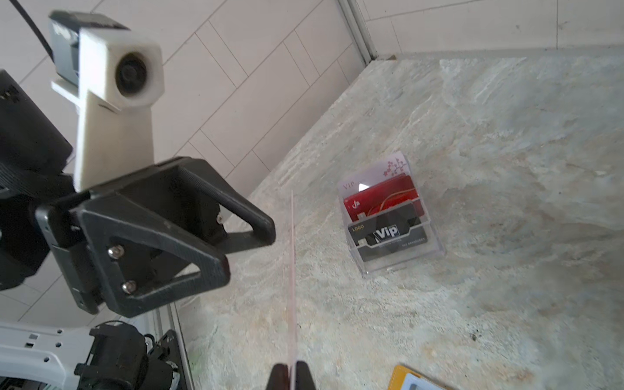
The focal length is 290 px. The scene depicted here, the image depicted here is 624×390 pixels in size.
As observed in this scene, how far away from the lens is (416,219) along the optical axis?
375 millimetres

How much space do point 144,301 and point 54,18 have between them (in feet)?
0.449

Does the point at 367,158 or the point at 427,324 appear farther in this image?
the point at 367,158

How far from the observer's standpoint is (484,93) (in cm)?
50.0

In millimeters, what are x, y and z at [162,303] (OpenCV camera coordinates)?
(-80, 54, 146)

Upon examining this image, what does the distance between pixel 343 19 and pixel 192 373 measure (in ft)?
2.594

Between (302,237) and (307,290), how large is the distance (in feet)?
0.331

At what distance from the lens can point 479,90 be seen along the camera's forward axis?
50.9cm

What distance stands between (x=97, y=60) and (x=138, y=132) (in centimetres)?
4.4

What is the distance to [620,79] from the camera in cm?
40.0

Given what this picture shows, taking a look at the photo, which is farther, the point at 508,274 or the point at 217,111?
the point at 217,111

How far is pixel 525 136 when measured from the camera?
41.4 centimetres

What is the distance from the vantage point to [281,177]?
0.664 m

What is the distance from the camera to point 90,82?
137 millimetres

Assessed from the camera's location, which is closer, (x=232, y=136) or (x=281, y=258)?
(x=281, y=258)

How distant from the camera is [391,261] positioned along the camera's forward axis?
0.390 meters

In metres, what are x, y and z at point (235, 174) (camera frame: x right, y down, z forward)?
(-0.200, -0.046, 0.737)
